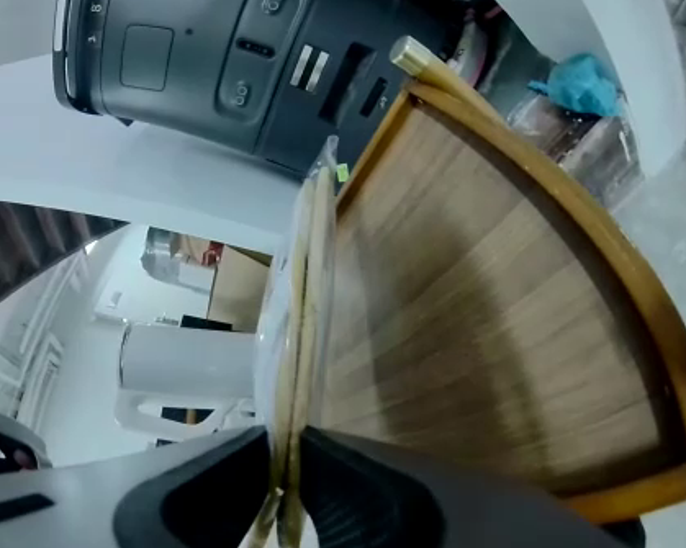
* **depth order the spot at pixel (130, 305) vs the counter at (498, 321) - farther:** The spot at pixel (130, 305)
